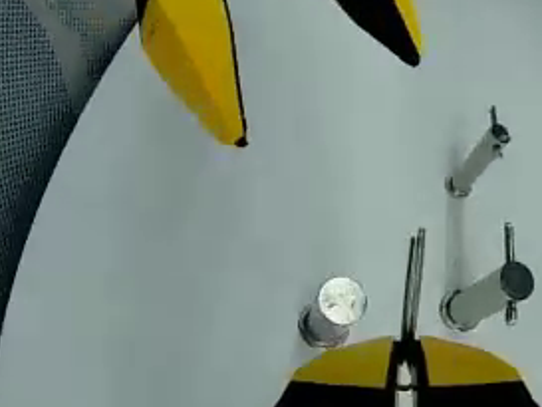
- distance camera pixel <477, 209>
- 251 mm
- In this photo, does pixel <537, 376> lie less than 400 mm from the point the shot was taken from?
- yes
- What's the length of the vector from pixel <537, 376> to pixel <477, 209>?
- 117 mm
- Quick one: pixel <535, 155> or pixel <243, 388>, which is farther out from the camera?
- pixel <535, 155>
